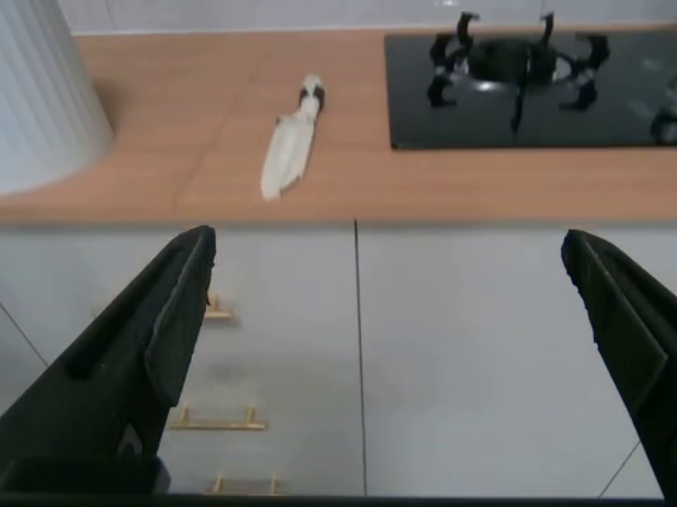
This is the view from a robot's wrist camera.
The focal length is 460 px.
Where along the depth axis is the spot at pixel (251,366), counting from the camera?
(A) 1014 mm
(B) 583 mm
(C) 193 mm
(D) 336 mm
(B) 583 mm
Which lies at the greater depth: the spot at pixel (447,71) or the spot at pixel (518,244)?
(A) the spot at pixel (447,71)
(B) the spot at pixel (518,244)
(A) the spot at pixel (447,71)
camera to the spot at pixel (44,23) distance pls
(A) 409 mm
(B) 203 mm
(A) 409 mm
I wonder if the spot at pixel (136,137) is further away from the camera than the spot at pixel (196,393).
(A) No
(B) Yes
(A) No
Tell me how far into the scene the spot at pixel (325,271) sits, measured from the camera.
(A) 458 mm
(B) 96 mm
(C) 1002 mm
(D) 209 mm
(A) 458 mm
Give the 3D distance separating the spot at pixel (196,393) and the spot at pixel (136,137).
(A) 159 mm
(B) 340 mm
(B) 340 mm
